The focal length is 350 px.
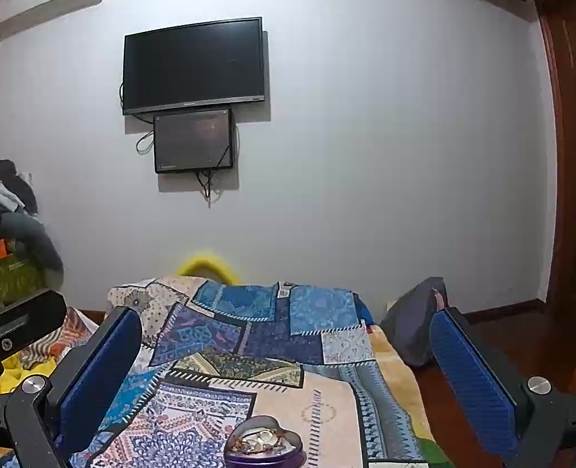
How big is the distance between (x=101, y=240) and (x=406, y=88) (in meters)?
1.822

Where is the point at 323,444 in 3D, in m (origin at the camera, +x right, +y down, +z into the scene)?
(0.050, 0.291, 0.414)

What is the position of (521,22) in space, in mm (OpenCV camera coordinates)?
(1503, -1312, 1506)

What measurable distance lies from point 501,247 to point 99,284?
235.1 centimetres

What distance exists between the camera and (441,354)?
109 millimetres

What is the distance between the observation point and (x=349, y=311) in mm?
960

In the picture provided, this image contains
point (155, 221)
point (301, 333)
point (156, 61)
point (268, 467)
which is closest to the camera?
point (268, 467)

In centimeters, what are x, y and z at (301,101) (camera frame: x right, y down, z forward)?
(7.0, -64.4, 160.3)

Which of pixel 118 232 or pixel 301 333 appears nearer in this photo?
pixel 301 333

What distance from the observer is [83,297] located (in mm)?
1772

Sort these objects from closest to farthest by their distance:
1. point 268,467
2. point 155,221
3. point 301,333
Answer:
point 268,467
point 301,333
point 155,221

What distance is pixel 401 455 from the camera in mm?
372

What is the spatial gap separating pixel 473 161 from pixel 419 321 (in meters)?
0.911

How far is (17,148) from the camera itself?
62.81 inches

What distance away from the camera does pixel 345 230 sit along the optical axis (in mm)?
1727

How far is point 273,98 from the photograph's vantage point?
1.598 m

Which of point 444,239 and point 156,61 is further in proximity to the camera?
point 444,239

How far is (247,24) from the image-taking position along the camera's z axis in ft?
4.769

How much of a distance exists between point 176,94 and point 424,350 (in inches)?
66.86

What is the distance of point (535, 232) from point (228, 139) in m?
1.891

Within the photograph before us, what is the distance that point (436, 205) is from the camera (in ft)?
5.623

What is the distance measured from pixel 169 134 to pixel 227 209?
47.0cm

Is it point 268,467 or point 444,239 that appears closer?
point 268,467
